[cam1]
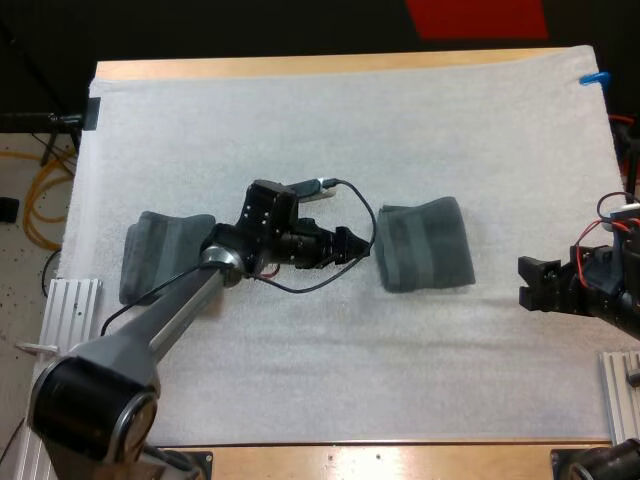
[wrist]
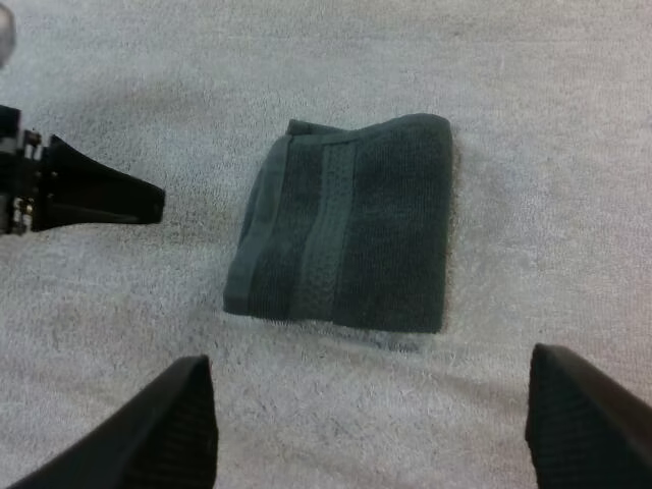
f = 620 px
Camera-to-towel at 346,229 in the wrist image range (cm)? 43.8 cm
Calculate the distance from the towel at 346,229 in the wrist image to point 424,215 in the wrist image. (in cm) 5.6 cm
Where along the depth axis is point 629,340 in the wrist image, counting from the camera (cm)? 37.7 cm
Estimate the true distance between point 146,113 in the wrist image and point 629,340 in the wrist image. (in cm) 40.1 cm
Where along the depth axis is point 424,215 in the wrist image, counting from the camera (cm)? 42.2 cm
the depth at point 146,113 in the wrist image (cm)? 52.0 cm
